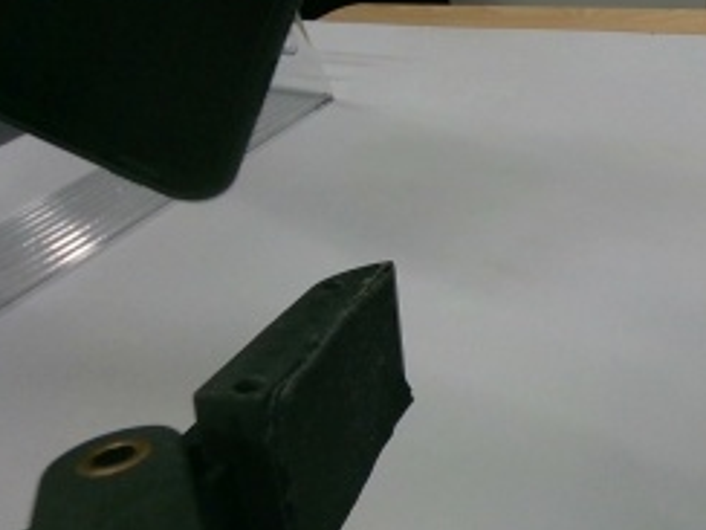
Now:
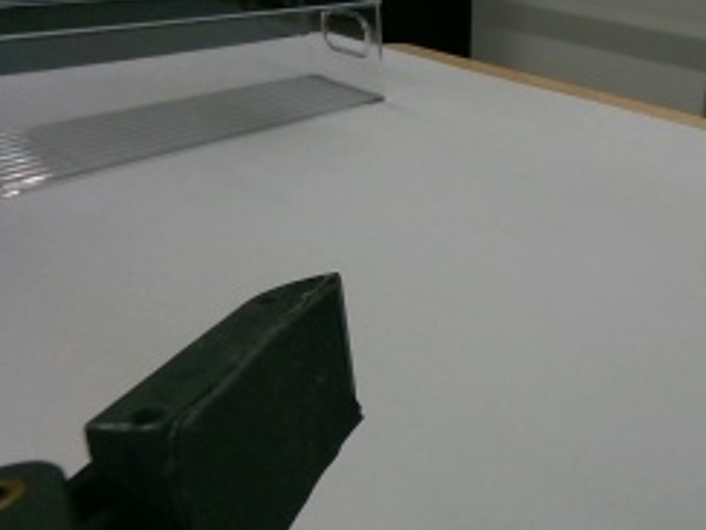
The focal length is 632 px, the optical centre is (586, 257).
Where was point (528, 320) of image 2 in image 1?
[547, 416]
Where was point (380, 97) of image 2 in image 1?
[328, 96]
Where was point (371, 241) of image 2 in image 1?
hidden
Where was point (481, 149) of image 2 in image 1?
[454, 140]
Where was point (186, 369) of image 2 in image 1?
on the gripper
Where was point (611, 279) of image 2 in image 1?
[646, 315]
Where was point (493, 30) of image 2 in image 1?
out of view
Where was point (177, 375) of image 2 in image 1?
on the gripper
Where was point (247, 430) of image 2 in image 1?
on the gripper
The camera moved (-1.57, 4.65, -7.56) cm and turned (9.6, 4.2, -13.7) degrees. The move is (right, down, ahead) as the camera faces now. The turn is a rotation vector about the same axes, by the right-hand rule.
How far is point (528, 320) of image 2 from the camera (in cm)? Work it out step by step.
Same point in image 1: (547, 416)
Lens distortion: small
With the camera's turn undone = (547, 416) rotated by (-9.6, -4.2, 13.7) degrees = (445, 515)
Shift in y = 515 - 320 = 195 px
Pixels from centre = 515 - 257 = 258 px
Depth = (focal length · move down - pixels from centre · move ahead) / shift = (632 · 4.65 - 258 · (-7.56)) / 195 = (2938.8 - (-1950.48)) / 195 = 4889.28 / 195 = 25.1 cm
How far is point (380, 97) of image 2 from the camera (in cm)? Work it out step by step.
Same point in image 1: (328, 96)
Lens distortion: small
With the camera's turn undone = (328, 96) rotated by (-9.6, -4.2, 13.7) degrees = (316, 140)
Shift in x = 316 - 380 = -64 px
Pixels from centre = 316 - 586 = -270 px
Depth = (focal length · move right - pixels from centre · move ahead) / shift = (632 · (-1.57) - (-270) · (-7.56)) / (-64) = (-992.24 - 2041.2) / (-64) = -3033.44 / (-64) = 47.4 cm
